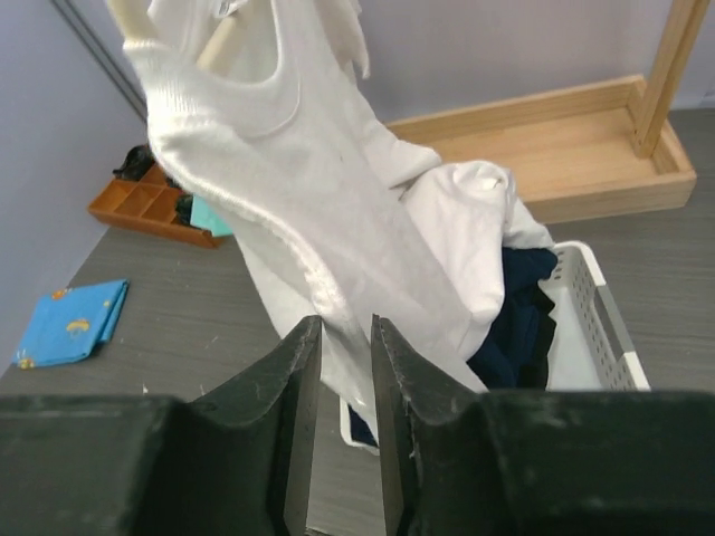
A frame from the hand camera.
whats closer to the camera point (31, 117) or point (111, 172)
Point (31, 117)
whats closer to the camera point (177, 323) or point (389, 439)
Point (389, 439)
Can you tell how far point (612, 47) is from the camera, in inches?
About 26.3 inches
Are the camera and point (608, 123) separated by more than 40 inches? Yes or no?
No
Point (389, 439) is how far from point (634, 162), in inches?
About 28.2 inches
